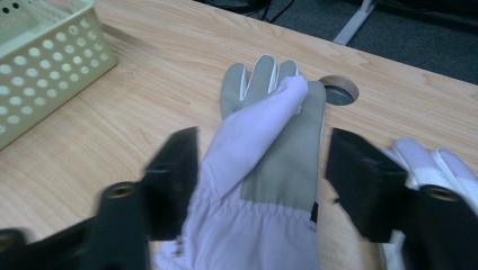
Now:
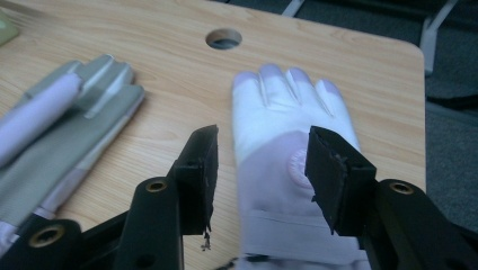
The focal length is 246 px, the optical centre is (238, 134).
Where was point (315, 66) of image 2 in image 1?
[457, 141]
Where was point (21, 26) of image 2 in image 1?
[119, 54]
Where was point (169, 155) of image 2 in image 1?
hidden
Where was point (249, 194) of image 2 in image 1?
out of view
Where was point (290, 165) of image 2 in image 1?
out of view
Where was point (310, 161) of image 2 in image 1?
on the gripper
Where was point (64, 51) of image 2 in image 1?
[162, 88]
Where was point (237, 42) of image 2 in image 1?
[350, 93]
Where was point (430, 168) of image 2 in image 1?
out of view
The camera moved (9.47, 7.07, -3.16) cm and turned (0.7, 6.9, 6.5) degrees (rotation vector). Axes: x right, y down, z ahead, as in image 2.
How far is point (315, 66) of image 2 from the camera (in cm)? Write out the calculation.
Match in image 1: (457, 141)
Lens distortion: small
With the camera's turn undone = (457, 141) rotated by (-0.7, -6.9, -6.5) degrees = (408, 122)
Shift in x = 408 - 315 = 93 px
Pixels from centre = 408 - 238 = 170 px
Depth = (focal length * move right - pixels from centre * move ahead) / shift = (246 * 9.47 - 170 * (-3.16)) / 93 = (2329.62 - (-537.2)) / 93 = 2866.82 / 93 = 30.8 cm
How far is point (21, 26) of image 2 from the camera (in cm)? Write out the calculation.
Match in image 1: (119, 54)
Lens distortion: small
With the camera's turn undone = (119, 54) rotated by (-0.7, -6.9, -6.5) degrees = (72, 68)
Shift in x = 72 - 21 = 51 px
Pixels from centre = 72 - 238 = -166 px
Depth = (focal length * move right - pixels from centre * move ahead) / shift = (246 * 9.47 - (-166) * (-3.16)) / 51 = (2329.62 - 524.56) / 51 = 1805.06 / 51 = 35.4 cm
